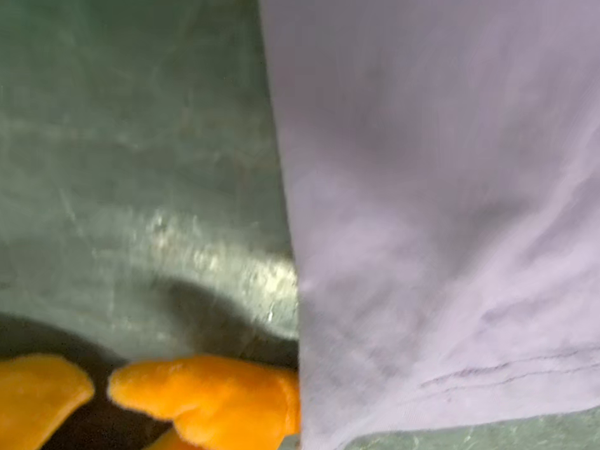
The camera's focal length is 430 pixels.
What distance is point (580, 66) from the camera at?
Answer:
approx. 4.0in
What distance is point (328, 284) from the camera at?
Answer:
approx. 5.1in
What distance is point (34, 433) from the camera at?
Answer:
approx. 5.2in
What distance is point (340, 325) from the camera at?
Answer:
approx. 5.3in
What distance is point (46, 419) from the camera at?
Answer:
approx. 5.3in
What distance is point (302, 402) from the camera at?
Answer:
approx. 5.8in
